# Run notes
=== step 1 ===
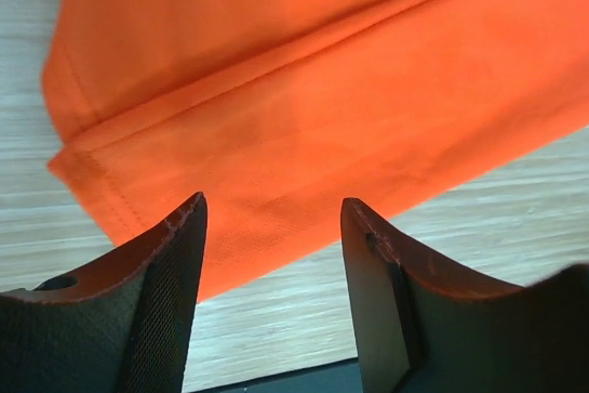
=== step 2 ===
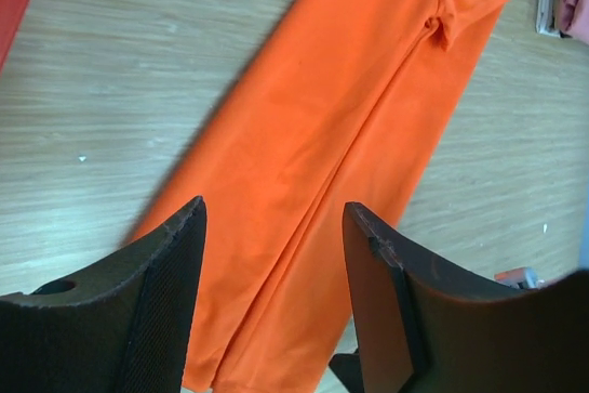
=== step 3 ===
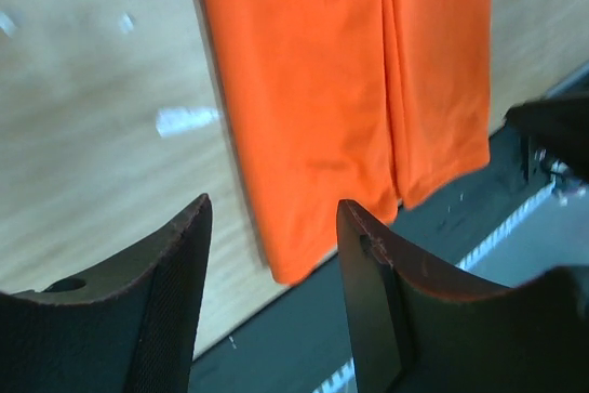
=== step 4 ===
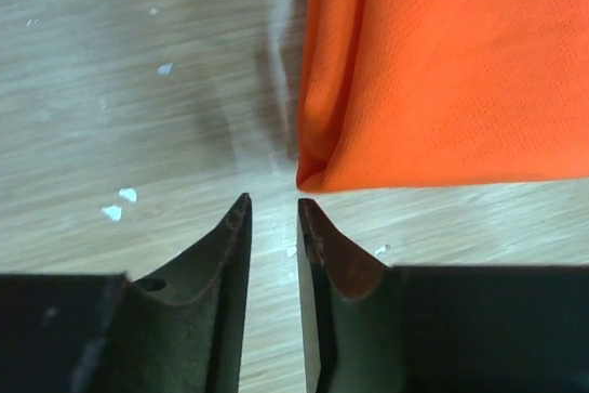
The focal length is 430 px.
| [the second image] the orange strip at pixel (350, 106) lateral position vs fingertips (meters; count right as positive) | +0.059 |
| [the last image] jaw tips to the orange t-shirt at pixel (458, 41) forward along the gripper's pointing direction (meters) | 0.018 |
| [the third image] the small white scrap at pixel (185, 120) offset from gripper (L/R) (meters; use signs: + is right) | -0.048 |
